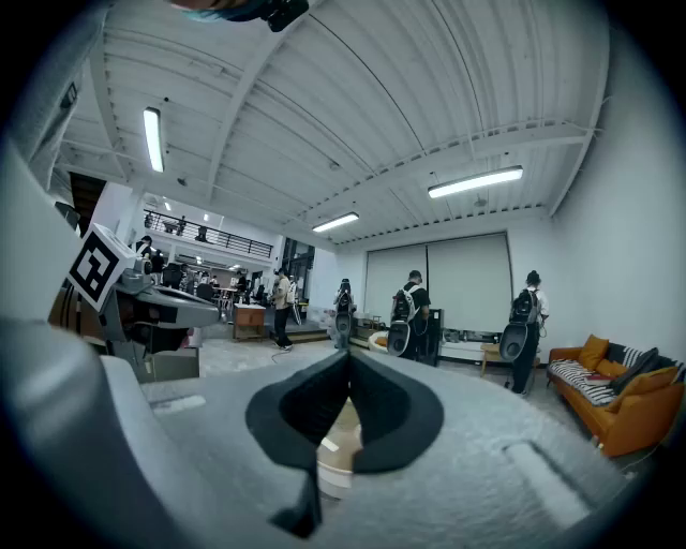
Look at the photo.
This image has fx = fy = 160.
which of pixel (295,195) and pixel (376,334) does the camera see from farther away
Pixel (376,334)
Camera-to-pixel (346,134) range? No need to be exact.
Approximately 5 feet
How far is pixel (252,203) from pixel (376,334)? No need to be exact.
Approximately 14 feet
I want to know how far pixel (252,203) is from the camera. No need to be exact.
Approximately 11 feet
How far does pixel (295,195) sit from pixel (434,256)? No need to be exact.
Approximately 11 feet
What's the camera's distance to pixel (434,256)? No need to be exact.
Approximately 12 feet
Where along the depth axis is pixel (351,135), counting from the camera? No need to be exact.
Approximately 5 feet
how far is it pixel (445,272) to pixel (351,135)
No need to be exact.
Approximately 11 feet
